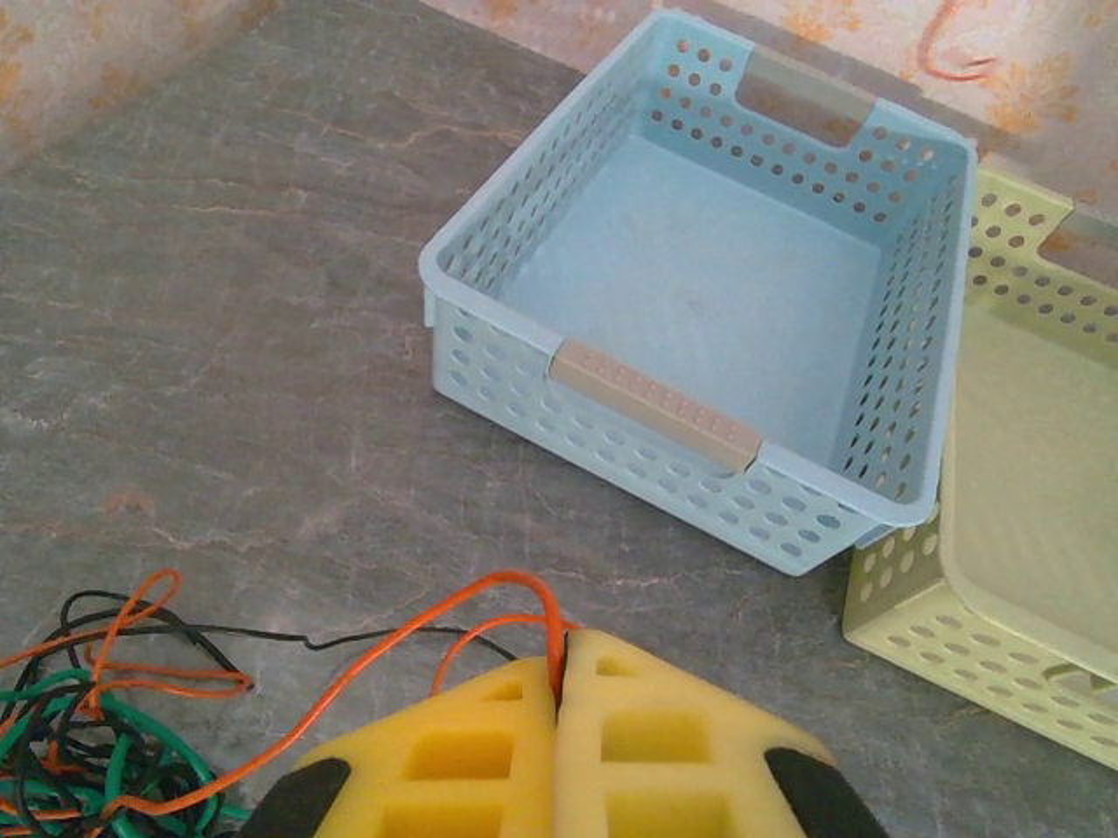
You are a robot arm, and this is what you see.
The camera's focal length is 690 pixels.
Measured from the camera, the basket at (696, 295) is 39.9cm away.
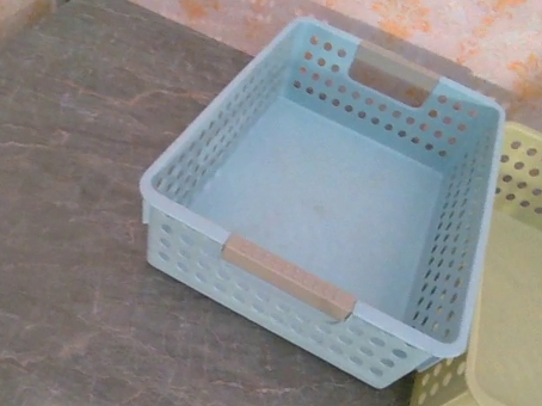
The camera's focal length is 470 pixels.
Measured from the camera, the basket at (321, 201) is 41.9cm away.
